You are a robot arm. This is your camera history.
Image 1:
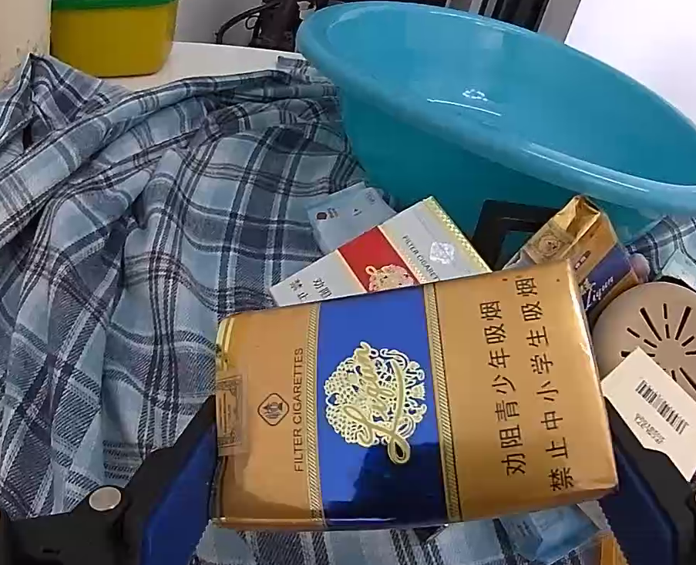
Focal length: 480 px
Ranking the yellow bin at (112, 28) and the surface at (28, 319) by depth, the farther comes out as the yellow bin at (112, 28).
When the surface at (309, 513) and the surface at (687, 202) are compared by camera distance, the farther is the surface at (687, 202).
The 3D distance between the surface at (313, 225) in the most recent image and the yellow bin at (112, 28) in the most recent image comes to 31 centimeters.
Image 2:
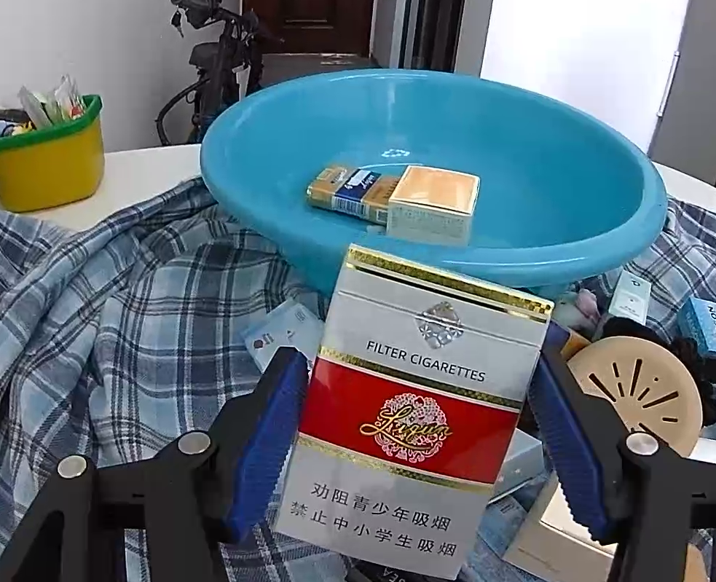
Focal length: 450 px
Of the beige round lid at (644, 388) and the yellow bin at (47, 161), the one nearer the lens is the beige round lid.
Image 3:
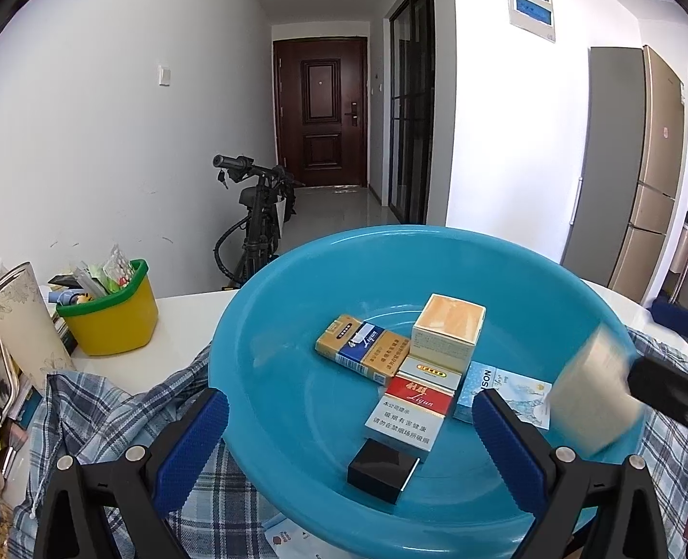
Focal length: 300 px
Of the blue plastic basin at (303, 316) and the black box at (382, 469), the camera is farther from the blue plastic basin.
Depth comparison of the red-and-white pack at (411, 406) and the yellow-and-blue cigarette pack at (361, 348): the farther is the yellow-and-blue cigarette pack.
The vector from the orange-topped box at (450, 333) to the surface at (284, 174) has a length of 99 centimeters.
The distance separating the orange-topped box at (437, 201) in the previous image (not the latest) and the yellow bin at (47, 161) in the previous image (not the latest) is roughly 37 centimeters.
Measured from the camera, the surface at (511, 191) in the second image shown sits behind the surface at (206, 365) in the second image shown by 15 centimeters.
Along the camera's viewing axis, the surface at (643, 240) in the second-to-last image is 21 centimeters out.
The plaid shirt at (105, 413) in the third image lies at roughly 19 centimeters from the camera.
